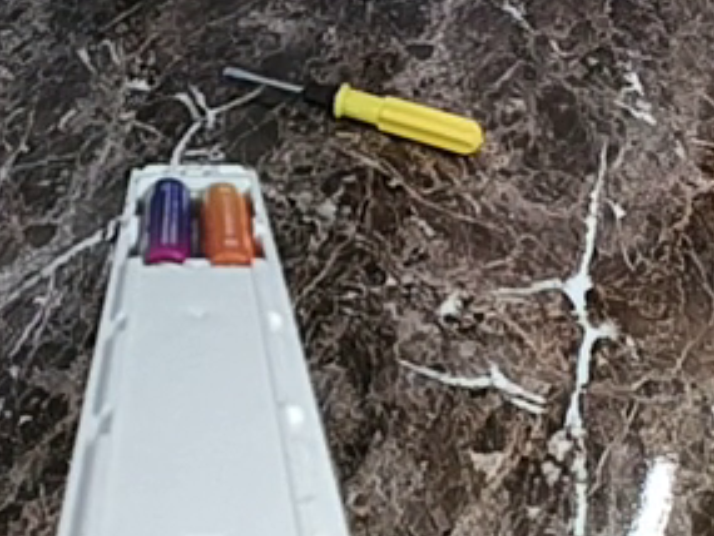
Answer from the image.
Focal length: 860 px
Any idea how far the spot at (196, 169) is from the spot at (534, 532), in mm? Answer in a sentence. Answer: As the crow flies, the spot at (196, 169) to the spot at (534, 532) is 241mm.
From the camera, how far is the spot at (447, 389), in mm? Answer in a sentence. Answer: The spot at (447, 389) has a depth from the camera of 388mm.
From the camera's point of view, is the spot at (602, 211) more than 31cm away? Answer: yes
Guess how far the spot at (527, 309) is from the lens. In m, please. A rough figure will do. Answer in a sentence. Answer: In this image, the depth of the spot at (527, 309) is roughly 0.41m.
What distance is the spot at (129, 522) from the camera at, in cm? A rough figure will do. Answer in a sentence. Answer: The distance from the camera to the spot at (129, 522) is 8cm.
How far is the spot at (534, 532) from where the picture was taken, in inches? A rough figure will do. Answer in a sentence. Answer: The spot at (534, 532) lies at roughly 14in from the camera.
